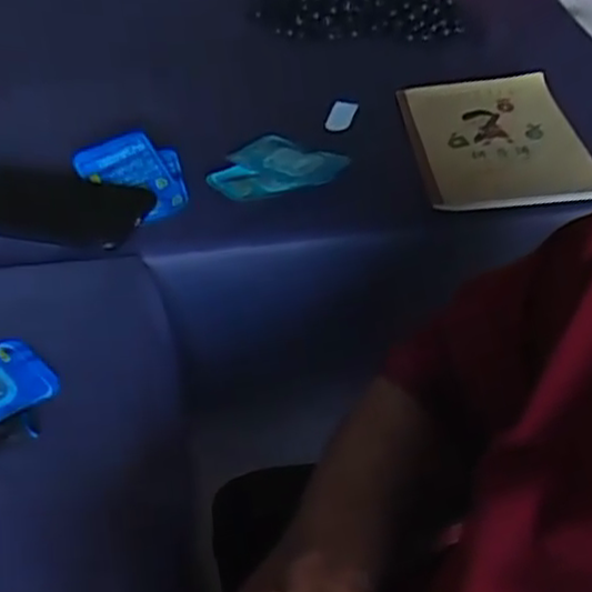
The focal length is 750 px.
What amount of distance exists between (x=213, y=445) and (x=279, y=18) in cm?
51.0

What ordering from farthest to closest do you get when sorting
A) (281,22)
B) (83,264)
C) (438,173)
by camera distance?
(281,22)
(438,173)
(83,264)

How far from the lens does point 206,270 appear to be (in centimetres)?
58.1

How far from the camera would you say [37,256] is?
584 millimetres

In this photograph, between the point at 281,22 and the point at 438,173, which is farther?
the point at 281,22

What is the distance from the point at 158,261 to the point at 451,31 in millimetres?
471

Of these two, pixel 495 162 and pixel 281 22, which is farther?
pixel 281 22

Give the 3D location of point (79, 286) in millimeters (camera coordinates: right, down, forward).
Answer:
(-149, -6, 548)

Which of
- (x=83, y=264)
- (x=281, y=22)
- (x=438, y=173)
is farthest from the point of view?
(x=281, y=22)

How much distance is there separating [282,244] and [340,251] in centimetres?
4.4

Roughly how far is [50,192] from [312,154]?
0.216 meters

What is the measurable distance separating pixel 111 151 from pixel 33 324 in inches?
8.43

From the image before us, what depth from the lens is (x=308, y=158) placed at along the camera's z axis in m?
0.653

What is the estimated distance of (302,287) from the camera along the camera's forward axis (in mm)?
596

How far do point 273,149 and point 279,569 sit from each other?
0.444 metres

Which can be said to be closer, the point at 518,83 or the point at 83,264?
the point at 83,264

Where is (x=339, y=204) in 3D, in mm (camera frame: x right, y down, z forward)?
(35, -72, 600)

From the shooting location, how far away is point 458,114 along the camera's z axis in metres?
0.697

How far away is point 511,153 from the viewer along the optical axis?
0.645m

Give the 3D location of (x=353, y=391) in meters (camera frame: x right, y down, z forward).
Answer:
(0.053, 0.087, 0.680)

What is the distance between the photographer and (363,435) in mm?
354

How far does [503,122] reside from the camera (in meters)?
0.685

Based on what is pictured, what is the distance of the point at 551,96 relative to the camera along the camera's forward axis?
702mm
